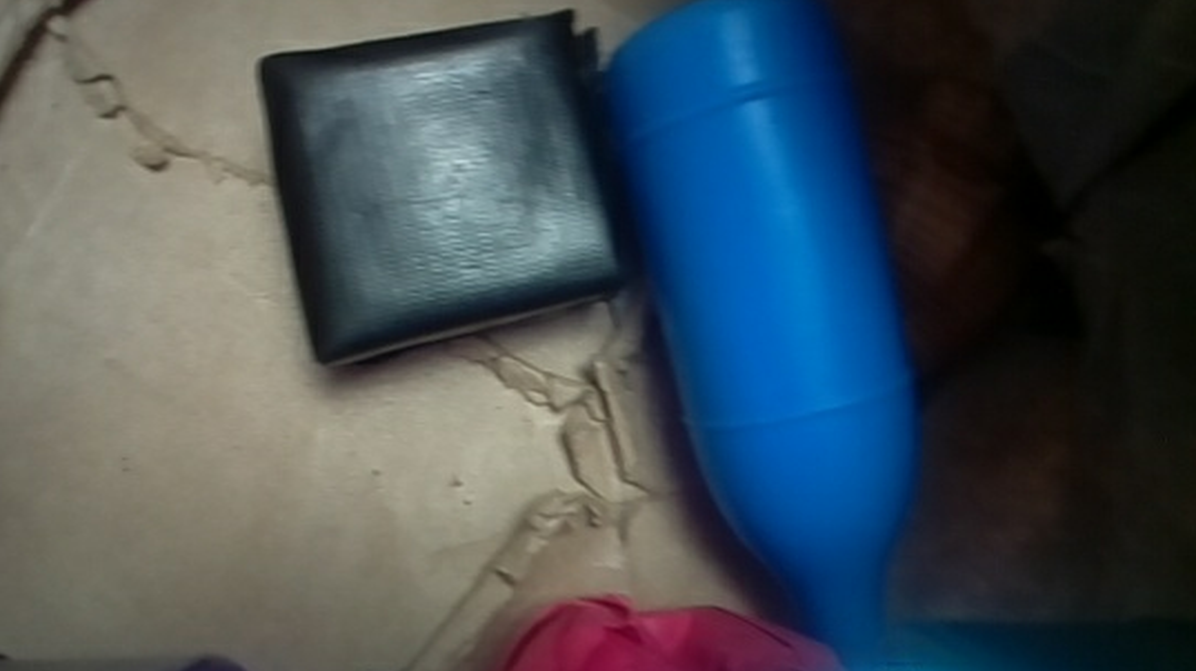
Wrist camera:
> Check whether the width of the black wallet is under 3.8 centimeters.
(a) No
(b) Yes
a
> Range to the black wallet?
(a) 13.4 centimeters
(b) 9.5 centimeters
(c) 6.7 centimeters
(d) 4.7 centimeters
a
